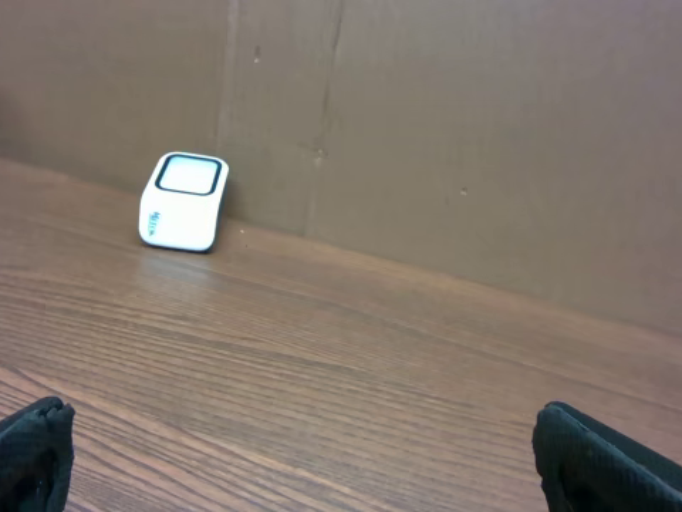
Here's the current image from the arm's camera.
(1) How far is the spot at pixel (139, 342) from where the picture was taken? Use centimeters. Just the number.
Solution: 38.5
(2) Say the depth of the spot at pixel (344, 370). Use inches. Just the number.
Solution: 16.1
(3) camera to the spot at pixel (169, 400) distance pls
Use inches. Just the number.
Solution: 13.2
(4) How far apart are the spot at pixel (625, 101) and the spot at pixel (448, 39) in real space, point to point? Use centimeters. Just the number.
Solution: 20.5
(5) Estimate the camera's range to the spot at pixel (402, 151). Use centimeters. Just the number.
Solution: 58.8
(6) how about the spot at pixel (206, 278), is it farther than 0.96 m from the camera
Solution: No
